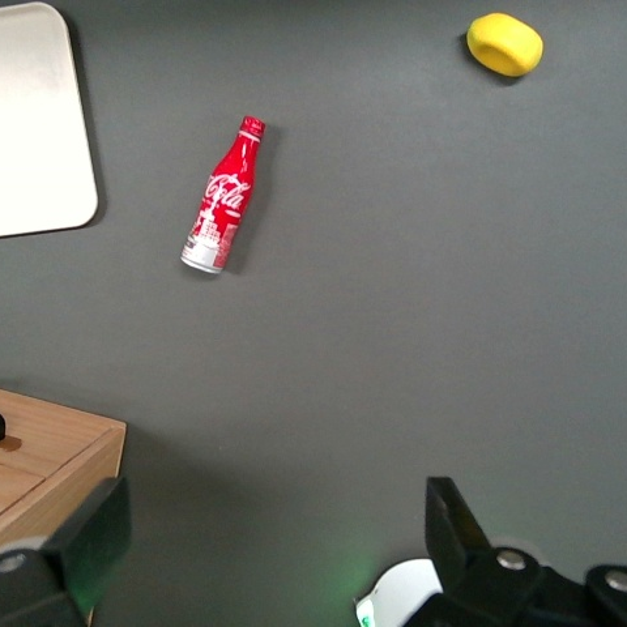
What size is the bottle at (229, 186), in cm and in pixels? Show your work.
Actual size: about 18.9 cm
Opposite edges: (200, 269), (255, 117)
Size in the image = sqrt((255 - 200)^2 + (269 - 117)^2) = 162 px
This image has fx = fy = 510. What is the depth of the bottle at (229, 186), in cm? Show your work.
Depth = focal length * actual size / size in the image = 510 * 18.9 / 162 = 59.5 cm
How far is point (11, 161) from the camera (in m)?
0.643
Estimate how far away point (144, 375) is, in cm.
67.8
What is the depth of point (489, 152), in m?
0.607
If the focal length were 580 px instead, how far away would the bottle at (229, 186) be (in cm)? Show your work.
Depth = focal length * actual size / size in the image = 580 * 18.9 / 162 = 67.7 cm
